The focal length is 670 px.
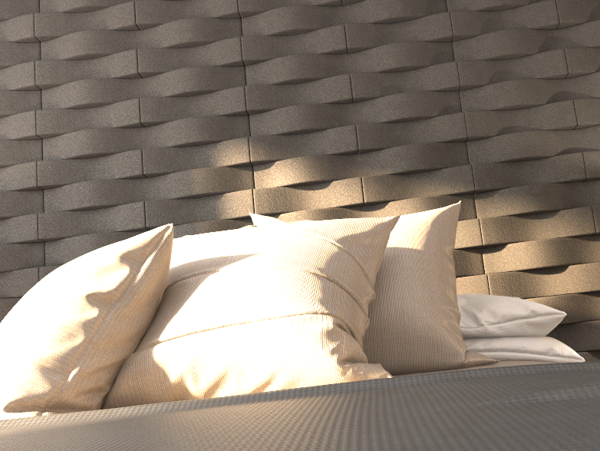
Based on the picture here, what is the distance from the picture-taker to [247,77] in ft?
8.53

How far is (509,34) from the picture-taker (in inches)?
96.7

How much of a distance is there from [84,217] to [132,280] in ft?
4.14

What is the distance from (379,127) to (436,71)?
0.30 m

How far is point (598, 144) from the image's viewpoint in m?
2.38

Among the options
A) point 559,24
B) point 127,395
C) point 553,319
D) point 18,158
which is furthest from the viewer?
point 18,158

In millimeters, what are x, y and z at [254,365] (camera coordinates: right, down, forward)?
(-88, 270, 1321)

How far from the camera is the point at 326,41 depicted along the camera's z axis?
2.55 metres

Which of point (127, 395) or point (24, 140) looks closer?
point (127, 395)

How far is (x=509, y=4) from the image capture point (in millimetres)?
2481

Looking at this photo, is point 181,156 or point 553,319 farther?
point 181,156

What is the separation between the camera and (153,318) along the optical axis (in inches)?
60.9

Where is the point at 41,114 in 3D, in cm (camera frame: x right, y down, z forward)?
(-97, -42, 263)

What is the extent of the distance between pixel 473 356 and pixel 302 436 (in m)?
1.07

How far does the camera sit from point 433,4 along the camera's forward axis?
255cm

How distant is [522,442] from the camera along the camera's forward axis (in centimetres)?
52

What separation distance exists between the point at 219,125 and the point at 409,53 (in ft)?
2.50

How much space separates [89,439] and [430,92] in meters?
1.97

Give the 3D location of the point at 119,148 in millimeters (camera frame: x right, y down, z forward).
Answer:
(-675, -289, 2587)

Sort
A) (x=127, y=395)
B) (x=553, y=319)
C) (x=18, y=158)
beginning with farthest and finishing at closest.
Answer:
(x=18, y=158), (x=553, y=319), (x=127, y=395)

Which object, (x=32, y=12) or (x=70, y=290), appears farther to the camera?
(x=32, y=12)

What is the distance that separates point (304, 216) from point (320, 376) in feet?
3.90

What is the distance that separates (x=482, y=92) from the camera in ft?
8.08
